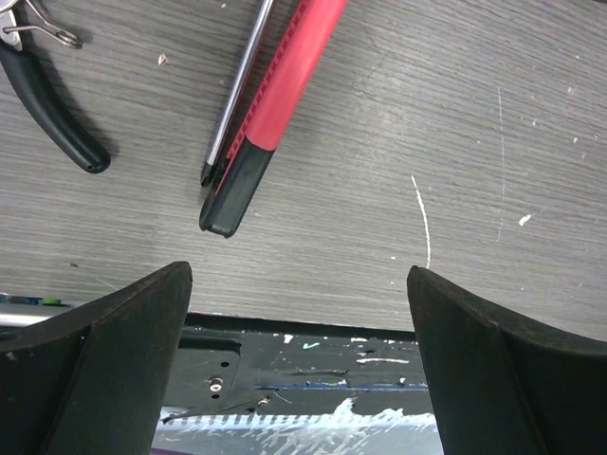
(1) Were the wrist camera rolled upside down about its lens axis, would the thin screwdriver at 241,81 show up to the right or left of the pliers at 24,70?
Solution: left
(2) Is it true or false that the thin screwdriver at 241,81 lies on the side of the pliers at 24,70 opposite the right?
Solution: false
